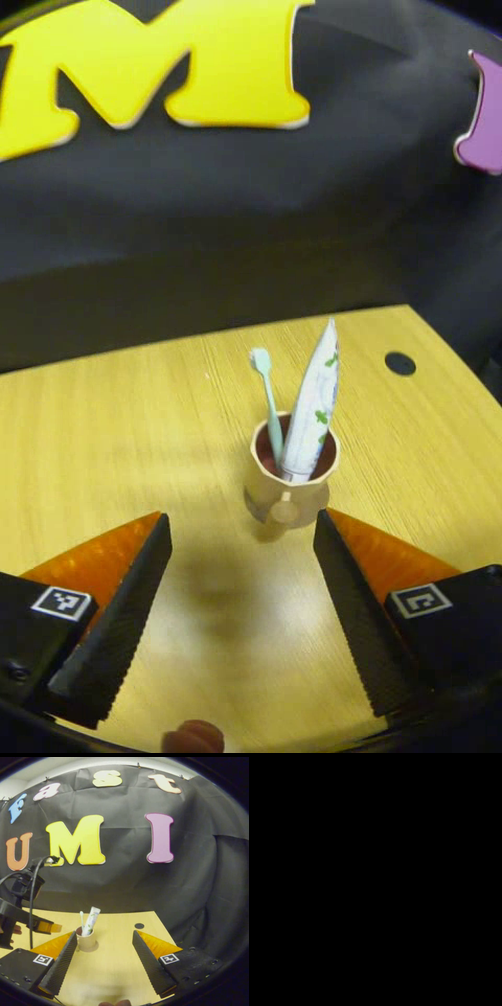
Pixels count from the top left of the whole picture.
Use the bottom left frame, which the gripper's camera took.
- How much distance separates the camera from the toothpaste tube located at column 92, row 918?
A. 0.406m
B. 0.812m
- A.
- How much distance separates the camera from the thin round beige coaster located at column 93, row 947?
A. 0.379m
B. 0.249m
C. 0.164m
D. 0.577m
- A.
- How much distance separates the camera from the desktop located at column 111, row 968?
A. 0.280m
B. 0.141m
C. 0.558m
- A.
- How much distance separates the camera from the spot at pixel column 125, row 945?
A. 0.407m
B. 1.925m
C. 0.885m
D. 0.187m
- A.
- How much distance separates the camera from the spot at pixel column 119, row 814?
A. 0.489m
B. 1.053m
- A.
- How much distance separates the camera from the spot at pixel column 151, row 904?
A. 0.650m
B. 0.998m
C. 1.534m
D. 0.423m
- A.
